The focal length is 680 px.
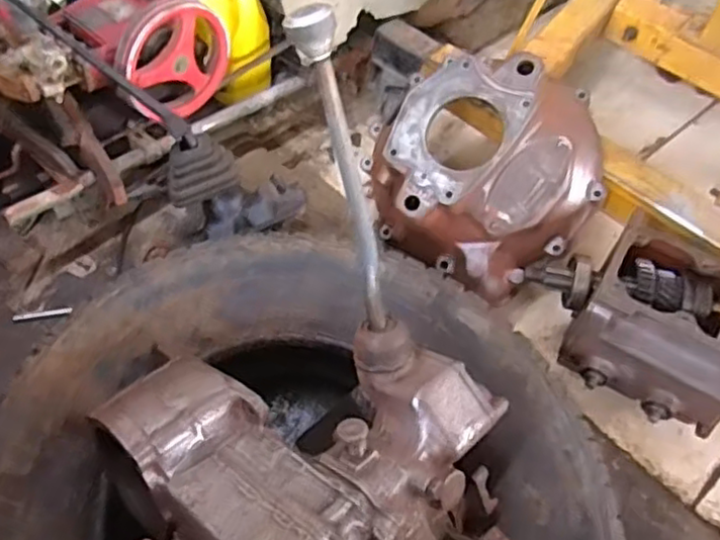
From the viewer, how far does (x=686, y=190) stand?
107.1 centimetres

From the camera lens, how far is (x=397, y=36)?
120.1 cm

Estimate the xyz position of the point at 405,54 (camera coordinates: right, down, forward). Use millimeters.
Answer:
(75, -380, 1190)

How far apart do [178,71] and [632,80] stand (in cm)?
94.4

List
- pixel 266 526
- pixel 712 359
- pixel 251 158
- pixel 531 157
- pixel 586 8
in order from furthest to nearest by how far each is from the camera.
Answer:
pixel 586 8 → pixel 251 158 → pixel 531 157 → pixel 712 359 → pixel 266 526

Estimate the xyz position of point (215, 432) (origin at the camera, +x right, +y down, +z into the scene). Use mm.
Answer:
(-142, 157, 655)

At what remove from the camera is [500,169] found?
0.96 m

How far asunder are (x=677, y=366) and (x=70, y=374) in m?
0.72

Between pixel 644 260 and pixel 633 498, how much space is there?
0.31 meters

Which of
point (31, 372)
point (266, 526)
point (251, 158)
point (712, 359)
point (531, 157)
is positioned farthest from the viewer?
point (251, 158)

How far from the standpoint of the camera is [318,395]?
0.96 meters

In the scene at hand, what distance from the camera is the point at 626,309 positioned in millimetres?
884

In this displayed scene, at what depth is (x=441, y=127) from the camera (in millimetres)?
1319

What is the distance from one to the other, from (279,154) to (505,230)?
1.513 ft

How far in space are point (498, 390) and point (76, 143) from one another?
68.3 cm

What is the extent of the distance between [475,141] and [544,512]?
27.23 inches

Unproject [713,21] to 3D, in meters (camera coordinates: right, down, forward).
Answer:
(0.598, -0.427, 1.218)

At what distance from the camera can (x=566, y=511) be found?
2.421 feet

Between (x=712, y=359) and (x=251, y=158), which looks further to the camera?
(x=251, y=158)

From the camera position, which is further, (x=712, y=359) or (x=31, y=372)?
(x=712, y=359)

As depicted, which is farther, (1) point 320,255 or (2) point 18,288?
(2) point 18,288

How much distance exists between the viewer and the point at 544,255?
1044 mm

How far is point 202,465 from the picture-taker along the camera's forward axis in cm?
62.9
